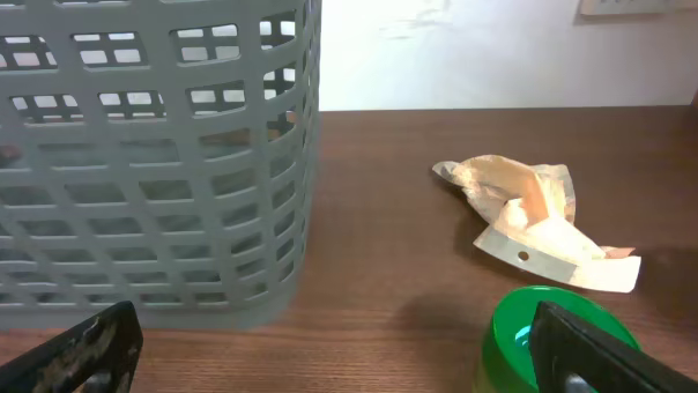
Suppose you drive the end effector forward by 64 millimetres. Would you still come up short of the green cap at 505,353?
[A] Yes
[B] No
[B]
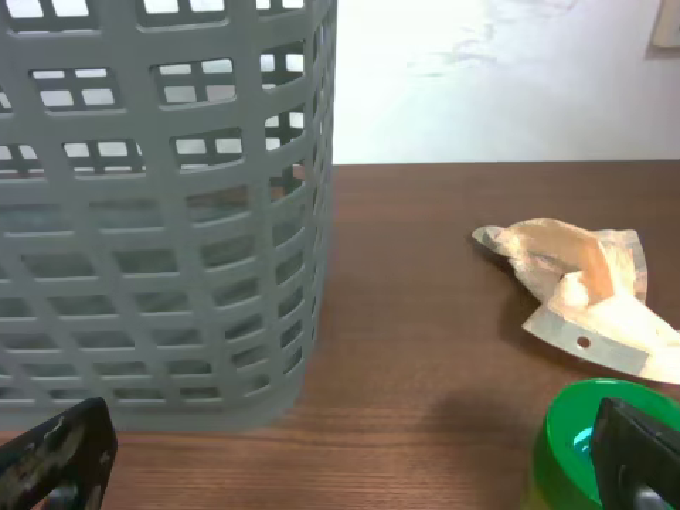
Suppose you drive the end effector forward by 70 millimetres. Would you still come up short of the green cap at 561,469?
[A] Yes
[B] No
[B]
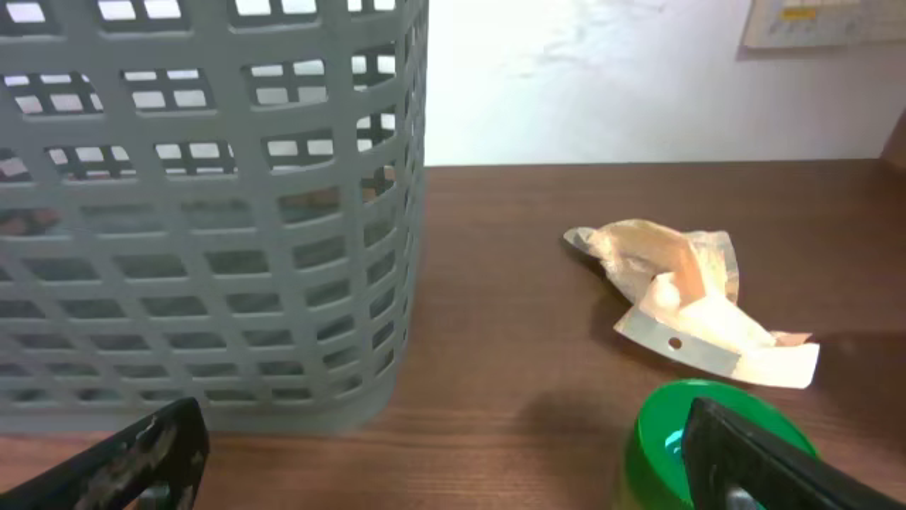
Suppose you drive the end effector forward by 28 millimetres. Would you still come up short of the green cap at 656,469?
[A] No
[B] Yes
[B]
